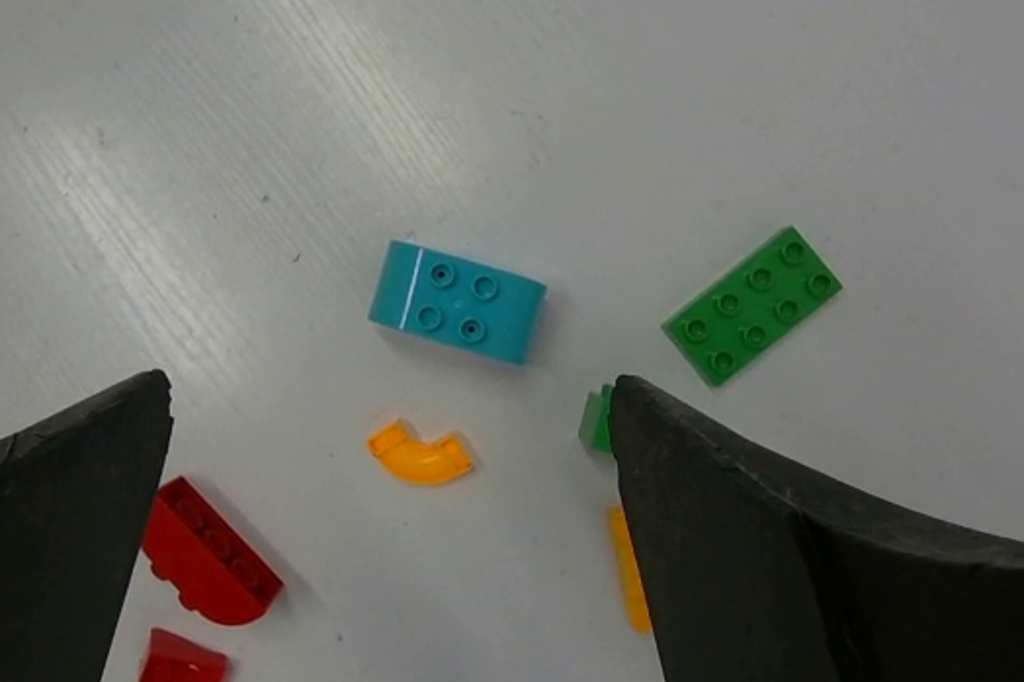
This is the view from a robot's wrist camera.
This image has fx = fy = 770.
### Suppose the robot wants the green plate located at (753, 305) to leave its view as fast as possible. Should it rotate the camera right or left?
left

### From the camera's view, which side of the cyan brick located at (458, 301) should you push, right or left, to slide it toward the red rounded brick located at (212, 552)?
right

### Of the cyan brick located at (458, 301) or the red rounded brick located at (212, 552), which one would someone be wrong to call the one on the left in this photo?
the cyan brick

### Would the test x > width / 2 evaluate to true for the green plate located at (753, 305)?
yes

